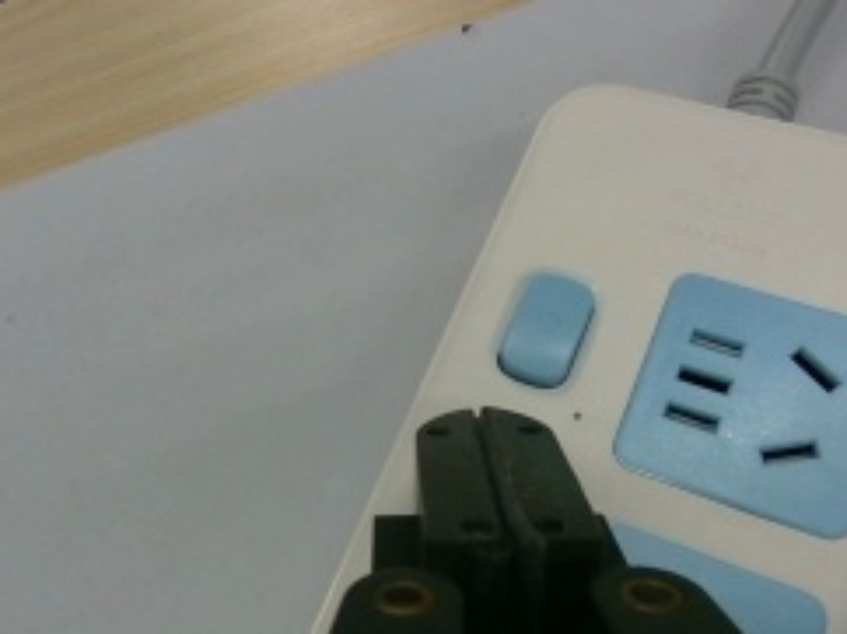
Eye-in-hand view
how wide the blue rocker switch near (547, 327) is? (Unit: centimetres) about 1.1 centimetres
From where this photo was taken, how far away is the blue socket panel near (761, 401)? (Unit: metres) about 0.111 metres
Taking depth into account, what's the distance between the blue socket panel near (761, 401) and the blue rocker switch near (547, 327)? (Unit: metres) about 0.033 metres
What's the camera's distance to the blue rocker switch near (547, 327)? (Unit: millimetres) about 118 millimetres
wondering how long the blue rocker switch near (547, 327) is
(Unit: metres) about 0.018 metres
